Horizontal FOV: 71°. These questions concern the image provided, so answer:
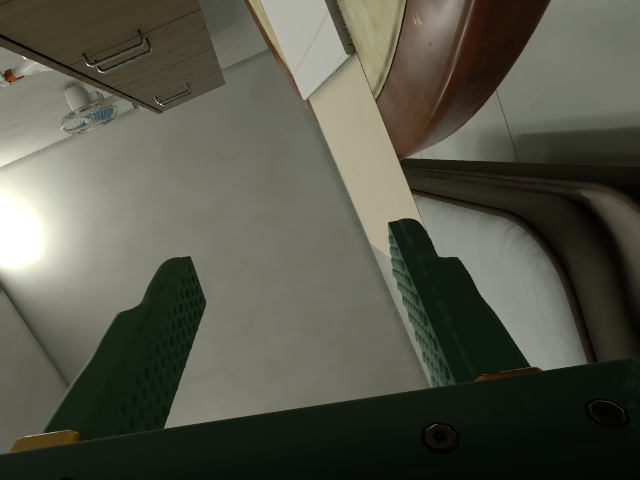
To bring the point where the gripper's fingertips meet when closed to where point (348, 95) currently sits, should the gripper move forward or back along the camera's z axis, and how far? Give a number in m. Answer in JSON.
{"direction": "forward", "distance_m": 0.117}

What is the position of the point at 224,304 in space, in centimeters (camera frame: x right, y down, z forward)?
(-75.2, 50.8, 350.5)

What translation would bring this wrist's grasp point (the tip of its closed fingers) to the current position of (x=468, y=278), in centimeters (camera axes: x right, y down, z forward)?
(4.5, 0.1, -4.4)

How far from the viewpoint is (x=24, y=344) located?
10.449ft

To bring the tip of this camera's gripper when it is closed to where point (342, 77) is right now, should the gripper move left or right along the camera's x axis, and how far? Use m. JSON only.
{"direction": "right", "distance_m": 0.022}

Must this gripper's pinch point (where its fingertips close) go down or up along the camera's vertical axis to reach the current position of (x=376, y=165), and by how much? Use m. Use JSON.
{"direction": "up", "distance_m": 0.055}

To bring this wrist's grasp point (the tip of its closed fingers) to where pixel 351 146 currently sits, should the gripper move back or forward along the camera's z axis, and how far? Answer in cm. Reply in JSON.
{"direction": "forward", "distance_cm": 17.0}

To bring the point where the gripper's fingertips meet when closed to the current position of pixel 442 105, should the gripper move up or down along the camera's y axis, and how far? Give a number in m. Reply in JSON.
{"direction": "up", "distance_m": 0.058}

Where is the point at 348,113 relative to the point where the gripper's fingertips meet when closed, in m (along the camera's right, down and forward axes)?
(0.027, -0.090, 0.136)

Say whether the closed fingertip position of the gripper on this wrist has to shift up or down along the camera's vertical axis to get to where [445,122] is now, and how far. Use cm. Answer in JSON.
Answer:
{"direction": "up", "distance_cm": 5.6}

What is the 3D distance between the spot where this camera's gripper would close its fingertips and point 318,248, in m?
3.386

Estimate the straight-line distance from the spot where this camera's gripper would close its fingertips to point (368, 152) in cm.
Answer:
15.2

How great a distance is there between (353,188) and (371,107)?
154mm

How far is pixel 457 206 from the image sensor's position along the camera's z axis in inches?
24.01

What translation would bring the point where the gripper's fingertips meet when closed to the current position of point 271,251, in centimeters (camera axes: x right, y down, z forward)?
(-37.1, 8.2, 333.1)

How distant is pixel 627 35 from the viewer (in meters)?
0.644

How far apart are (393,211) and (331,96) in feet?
0.306

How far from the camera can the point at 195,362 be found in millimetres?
3559

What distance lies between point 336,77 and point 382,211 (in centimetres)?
9.9

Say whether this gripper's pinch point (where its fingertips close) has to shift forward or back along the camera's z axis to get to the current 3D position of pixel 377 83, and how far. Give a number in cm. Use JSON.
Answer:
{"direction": "forward", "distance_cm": 6.0}
